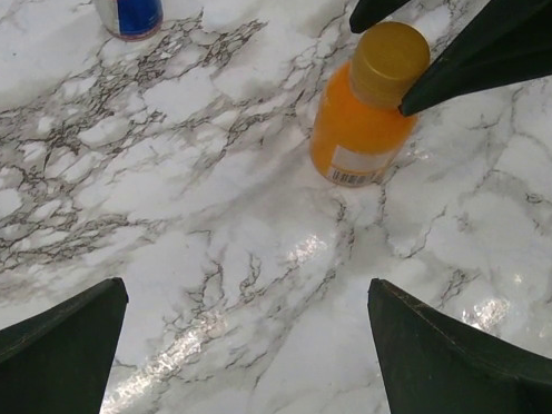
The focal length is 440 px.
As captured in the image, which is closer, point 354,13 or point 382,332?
point 382,332

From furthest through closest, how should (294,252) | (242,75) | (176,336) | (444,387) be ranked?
(242,75) > (294,252) > (176,336) > (444,387)

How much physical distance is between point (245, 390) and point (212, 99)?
225 millimetres

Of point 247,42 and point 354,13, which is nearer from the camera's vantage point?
point 354,13

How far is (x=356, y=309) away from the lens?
30.8 cm

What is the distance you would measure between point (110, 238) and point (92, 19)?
19.9 cm

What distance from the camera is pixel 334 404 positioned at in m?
0.29

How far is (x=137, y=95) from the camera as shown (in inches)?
14.03

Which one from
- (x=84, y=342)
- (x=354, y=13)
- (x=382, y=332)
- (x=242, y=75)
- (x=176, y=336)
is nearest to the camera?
(x=84, y=342)

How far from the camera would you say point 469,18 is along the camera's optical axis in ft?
1.31

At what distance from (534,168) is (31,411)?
1.240 feet

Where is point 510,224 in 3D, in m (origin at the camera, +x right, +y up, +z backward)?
(0.179, -0.013, -0.337)

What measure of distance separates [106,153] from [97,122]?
1.10 inches

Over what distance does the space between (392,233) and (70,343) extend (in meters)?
0.26

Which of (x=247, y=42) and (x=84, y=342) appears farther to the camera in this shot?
(x=247, y=42)

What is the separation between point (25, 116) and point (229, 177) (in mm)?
172

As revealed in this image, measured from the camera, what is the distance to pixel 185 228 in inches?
12.63

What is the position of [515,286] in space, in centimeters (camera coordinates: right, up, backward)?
(17.6, -5.9, -32.0)

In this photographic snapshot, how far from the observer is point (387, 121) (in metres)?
0.26

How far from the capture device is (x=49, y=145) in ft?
1.11

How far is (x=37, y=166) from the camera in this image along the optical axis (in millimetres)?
331

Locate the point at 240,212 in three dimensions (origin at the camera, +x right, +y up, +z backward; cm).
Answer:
(-2.6, -0.4, -32.8)

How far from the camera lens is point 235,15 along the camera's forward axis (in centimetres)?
38.8
